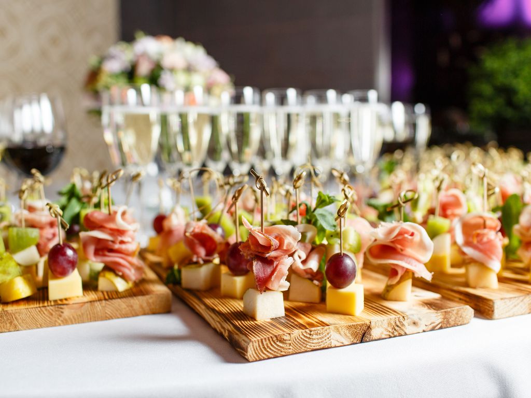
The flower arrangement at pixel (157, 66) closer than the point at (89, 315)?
No
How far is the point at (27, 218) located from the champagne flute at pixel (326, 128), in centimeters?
About 58.2cm
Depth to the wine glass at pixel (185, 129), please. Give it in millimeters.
About 1335mm
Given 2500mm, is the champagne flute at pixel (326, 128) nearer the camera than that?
Yes
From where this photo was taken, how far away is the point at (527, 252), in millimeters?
About 982mm
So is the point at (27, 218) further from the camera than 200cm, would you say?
No
